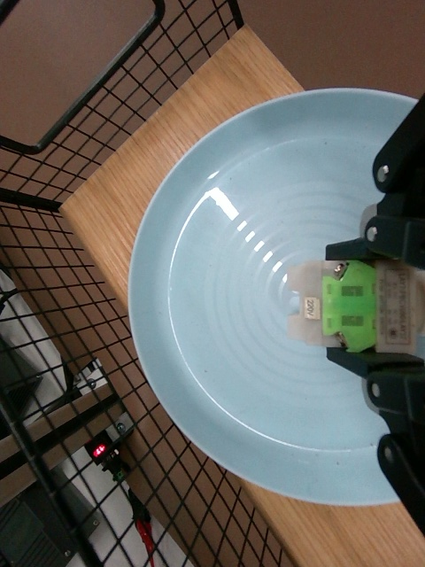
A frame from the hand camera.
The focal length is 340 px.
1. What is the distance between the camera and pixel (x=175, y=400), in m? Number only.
0.176
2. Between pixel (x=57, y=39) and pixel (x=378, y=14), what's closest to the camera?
pixel (x=378, y=14)
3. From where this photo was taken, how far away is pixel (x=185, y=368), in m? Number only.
0.187
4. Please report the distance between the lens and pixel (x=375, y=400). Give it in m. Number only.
0.116
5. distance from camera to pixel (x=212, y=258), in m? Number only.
0.188
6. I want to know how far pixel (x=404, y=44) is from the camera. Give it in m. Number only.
0.304
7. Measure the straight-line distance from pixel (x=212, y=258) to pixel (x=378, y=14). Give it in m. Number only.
0.299
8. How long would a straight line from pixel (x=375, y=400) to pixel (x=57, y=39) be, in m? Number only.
0.512
